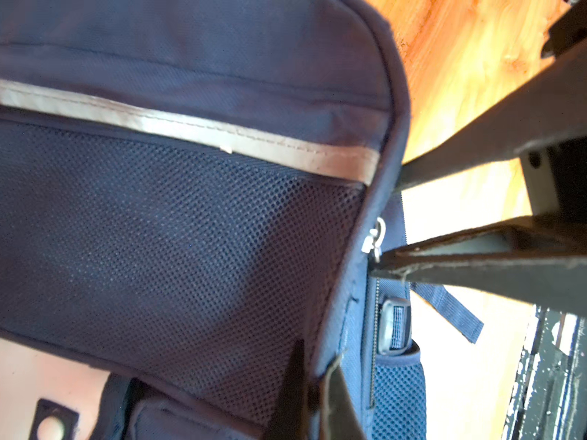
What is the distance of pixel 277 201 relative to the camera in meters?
0.09

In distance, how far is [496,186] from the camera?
0.29 metres

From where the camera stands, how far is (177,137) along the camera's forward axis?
93mm

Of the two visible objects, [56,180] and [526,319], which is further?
[526,319]

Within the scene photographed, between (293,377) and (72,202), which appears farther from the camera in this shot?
(72,202)

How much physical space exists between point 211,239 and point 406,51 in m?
0.34

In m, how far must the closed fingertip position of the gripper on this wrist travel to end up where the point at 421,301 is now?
0.22

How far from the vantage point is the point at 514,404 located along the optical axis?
259 mm

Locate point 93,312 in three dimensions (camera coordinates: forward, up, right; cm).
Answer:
(11.3, -3.7, -8.5)

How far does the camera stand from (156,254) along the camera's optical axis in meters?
0.10

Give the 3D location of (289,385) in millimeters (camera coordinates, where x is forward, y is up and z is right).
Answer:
(73, -44, -1)

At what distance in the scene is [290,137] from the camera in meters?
0.08

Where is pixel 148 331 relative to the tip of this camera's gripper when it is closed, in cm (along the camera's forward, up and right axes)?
(1.2, 0.5, -6.6)

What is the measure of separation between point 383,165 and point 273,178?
37 mm

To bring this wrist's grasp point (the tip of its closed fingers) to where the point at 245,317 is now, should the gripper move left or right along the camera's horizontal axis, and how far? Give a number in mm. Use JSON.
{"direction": "left", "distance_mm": 24}

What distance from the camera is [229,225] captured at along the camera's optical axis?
93 mm

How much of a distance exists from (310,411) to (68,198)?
121 mm

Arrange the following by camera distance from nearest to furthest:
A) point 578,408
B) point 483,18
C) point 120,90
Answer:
point 120,90, point 578,408, point 483,18

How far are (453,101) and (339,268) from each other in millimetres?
338

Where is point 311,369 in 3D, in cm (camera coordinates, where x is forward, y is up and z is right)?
(7.2, -4.0, 0.6)

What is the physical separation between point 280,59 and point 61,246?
116 mm

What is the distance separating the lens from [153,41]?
0.09 meters

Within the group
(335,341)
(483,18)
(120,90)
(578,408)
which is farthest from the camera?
(483,18)

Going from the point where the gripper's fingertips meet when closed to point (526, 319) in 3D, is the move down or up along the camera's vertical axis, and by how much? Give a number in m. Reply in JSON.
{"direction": "down", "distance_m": 0.062}

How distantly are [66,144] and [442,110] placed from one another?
0.35 meters

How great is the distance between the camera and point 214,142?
9.0 centimetres

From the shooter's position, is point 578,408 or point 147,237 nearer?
point 147,237
